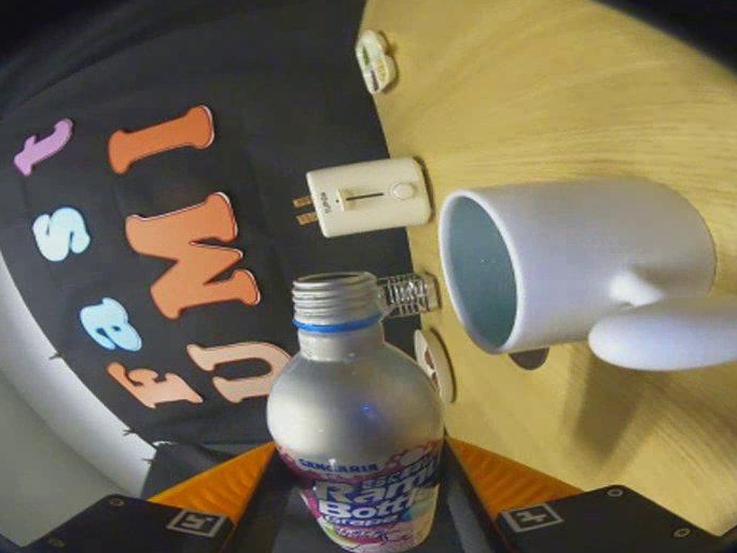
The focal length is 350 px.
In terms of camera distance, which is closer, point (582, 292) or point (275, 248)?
point (582, 292)

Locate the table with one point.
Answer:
[624, 90]

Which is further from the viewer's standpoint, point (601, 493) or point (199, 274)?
point (199, 274)

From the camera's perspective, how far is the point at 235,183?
74.9 centimetres

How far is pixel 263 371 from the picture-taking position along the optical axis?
0.99 m

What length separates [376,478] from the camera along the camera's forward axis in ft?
0.32

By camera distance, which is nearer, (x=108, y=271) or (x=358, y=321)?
(x=358, y=321)

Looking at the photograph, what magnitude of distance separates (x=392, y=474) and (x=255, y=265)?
31.79 inches

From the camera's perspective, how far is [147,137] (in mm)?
650

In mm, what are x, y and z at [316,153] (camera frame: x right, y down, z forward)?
(-113, -322, 750)

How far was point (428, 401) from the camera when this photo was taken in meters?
0.11

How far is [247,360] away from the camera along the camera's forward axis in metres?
0.96

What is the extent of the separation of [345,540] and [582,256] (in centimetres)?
15.8

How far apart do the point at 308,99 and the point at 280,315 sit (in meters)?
0.63

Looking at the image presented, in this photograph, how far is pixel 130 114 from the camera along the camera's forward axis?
61.4cm

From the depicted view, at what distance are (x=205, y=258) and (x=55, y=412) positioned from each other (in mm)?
1333

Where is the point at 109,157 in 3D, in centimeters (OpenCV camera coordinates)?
(-61.5, -36.1, 64.3)

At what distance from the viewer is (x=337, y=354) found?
0.10m
